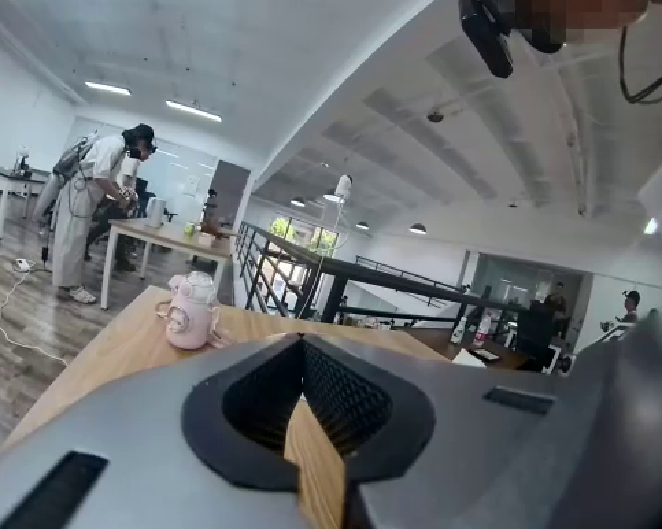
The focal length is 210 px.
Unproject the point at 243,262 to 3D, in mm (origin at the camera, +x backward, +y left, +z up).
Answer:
(-3671, 1641, 12)

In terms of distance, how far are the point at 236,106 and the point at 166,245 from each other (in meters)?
4.271

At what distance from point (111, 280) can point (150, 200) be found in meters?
1.171

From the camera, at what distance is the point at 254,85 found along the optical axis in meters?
2.895

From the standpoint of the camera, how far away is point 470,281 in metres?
5.290

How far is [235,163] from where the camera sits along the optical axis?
4.237 m

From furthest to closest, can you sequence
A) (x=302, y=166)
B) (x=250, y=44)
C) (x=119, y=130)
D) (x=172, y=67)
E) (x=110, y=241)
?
1. (x=302, y=166)
2. (x=119, y=130)
3. (x=172, y=67)
4. (x=250, y=44)
5. (x=110, y=241)

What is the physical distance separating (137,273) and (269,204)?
419.0cm

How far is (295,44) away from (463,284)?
255.67 inches

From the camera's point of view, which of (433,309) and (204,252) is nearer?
(204,252)

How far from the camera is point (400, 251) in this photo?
20.116 feet

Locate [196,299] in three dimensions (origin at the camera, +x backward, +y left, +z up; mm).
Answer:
(-372, 271, -79)

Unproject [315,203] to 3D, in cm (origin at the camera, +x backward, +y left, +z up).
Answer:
(-624.1, 45.1, 190.2)

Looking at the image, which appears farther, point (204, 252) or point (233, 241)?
point (233, 241)

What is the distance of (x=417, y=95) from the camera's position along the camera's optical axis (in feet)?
8.047

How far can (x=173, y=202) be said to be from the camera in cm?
368.8

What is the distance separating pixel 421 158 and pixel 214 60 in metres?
4.640

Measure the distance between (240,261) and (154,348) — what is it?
3.931 meters

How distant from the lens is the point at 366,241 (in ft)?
22.135

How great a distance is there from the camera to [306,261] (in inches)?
42.19

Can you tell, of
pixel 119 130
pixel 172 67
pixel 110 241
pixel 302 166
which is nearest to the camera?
pixel 110 241

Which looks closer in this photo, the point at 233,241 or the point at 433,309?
the point at 233,241

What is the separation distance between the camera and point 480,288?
17.046 ft
